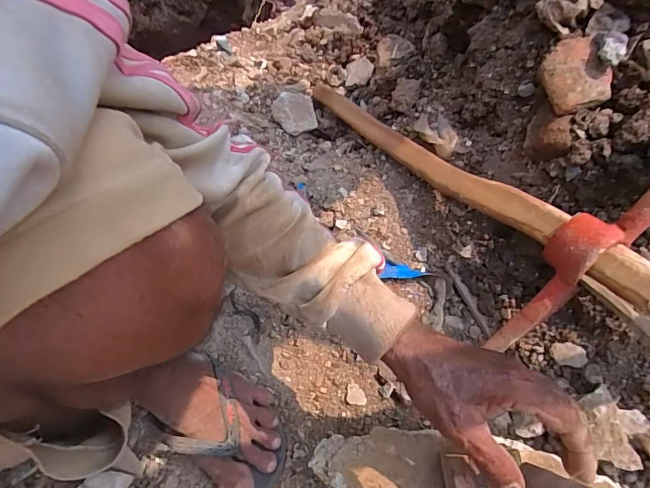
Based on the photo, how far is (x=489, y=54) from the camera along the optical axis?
0.620 m

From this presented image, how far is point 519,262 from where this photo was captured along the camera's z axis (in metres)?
0.570

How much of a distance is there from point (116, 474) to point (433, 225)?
50.9 centimetres

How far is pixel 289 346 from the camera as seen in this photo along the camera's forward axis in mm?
562

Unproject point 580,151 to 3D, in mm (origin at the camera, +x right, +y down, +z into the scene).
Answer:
(291, -106, 488)

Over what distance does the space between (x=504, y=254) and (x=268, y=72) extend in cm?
58.8

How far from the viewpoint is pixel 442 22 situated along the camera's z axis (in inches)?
29.50

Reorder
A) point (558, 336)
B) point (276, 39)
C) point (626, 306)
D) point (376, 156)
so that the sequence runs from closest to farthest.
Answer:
point (626, 306)
point (558, 336)
point (376, 156)
point (276, 39)

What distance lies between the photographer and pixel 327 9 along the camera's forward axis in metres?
0.923

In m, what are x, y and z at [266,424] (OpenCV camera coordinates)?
(-0.069, 0.210, 0.498)

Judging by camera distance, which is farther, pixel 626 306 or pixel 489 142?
pixel 489 142

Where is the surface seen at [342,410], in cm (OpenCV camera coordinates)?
(2.2, 20.4, 52.4)

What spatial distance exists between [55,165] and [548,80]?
0.560 metres

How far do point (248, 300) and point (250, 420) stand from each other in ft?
0.538

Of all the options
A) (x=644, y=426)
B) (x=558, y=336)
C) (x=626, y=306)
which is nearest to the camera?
(x=626, y=306)

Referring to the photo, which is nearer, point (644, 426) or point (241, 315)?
point (644, 426)

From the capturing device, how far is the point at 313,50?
887 mm

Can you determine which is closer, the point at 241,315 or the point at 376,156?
the point at 241,315

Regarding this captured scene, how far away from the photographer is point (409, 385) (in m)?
0.316

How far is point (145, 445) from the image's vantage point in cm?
49.9

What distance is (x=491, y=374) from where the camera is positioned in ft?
1.009

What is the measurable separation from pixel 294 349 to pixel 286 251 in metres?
0.253

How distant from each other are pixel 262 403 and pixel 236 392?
3.6cm
